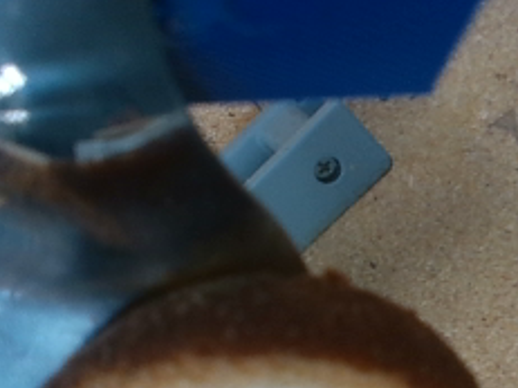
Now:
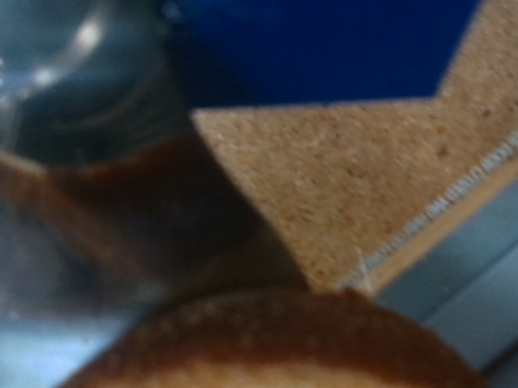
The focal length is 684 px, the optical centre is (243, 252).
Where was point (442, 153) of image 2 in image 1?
out of view
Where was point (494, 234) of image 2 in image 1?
out of view
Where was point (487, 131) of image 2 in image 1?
out of view
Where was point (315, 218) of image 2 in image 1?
out of view
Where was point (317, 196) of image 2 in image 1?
out of view
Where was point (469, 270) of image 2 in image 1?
out of view
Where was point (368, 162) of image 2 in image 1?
out of view
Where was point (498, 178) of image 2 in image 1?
out of view
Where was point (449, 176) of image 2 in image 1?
out of view
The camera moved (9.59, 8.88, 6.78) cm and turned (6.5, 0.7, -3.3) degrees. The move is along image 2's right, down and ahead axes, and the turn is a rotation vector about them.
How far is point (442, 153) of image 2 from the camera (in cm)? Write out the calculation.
In image 1: out of view, so can't triangulate
Estimated depth ≈ 19.1 cm
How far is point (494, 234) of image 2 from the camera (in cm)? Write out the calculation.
In image 1: out of view, so can't triangulate
Estimated depth ≈ 12.7 cm
